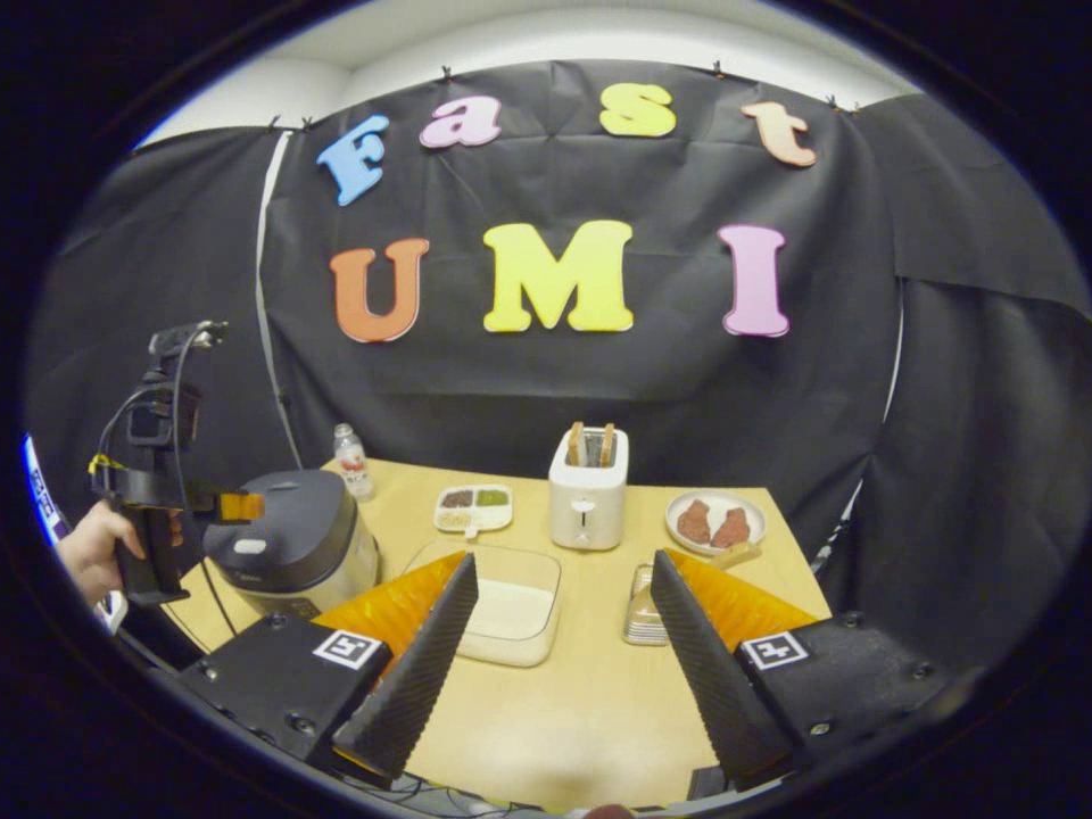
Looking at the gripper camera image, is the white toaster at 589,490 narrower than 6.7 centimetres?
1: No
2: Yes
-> 1
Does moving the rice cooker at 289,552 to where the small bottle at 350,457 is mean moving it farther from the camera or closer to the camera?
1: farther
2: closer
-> 1
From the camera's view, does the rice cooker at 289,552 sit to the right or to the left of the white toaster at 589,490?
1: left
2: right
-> 1
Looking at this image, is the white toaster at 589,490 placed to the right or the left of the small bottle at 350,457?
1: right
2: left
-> 1
